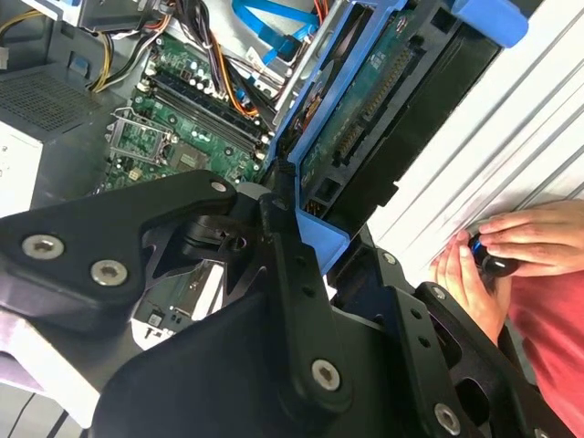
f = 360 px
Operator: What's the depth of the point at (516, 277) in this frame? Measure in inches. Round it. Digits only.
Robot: 24
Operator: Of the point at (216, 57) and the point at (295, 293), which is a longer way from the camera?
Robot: point at (216, 57)
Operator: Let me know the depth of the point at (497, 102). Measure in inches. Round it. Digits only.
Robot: 16
